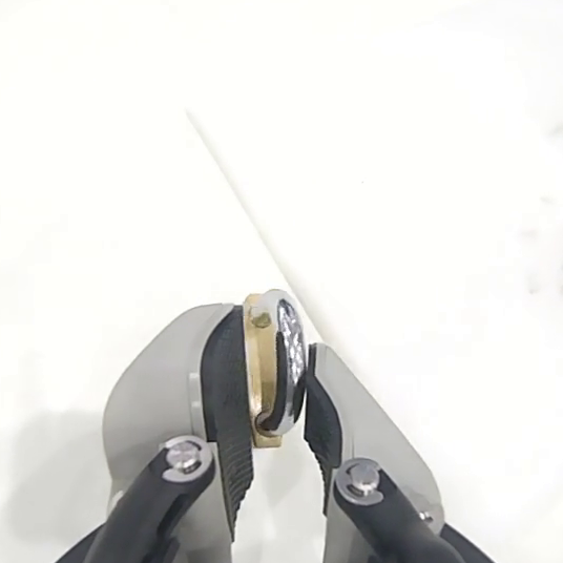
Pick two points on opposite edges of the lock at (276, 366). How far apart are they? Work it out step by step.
Real size ~ 3.7 cm
Edge pixels: (272, 290), (281, 438)
Size in the image = sqrt((281 - 272)**2 + (438 - 290)**2) = 148 px
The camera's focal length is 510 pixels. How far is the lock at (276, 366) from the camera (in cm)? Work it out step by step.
Depth = focal length * real size / size in the image = 510 * 3.7 / 148 = 12.8 cm
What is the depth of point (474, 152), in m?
0.218
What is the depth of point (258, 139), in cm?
19.1
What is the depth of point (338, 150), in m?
0.200
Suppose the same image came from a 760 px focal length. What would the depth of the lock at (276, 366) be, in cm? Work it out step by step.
Depth = focal length * real size / size in the image = 760 * 3.7 / 148 = 19.0 cm
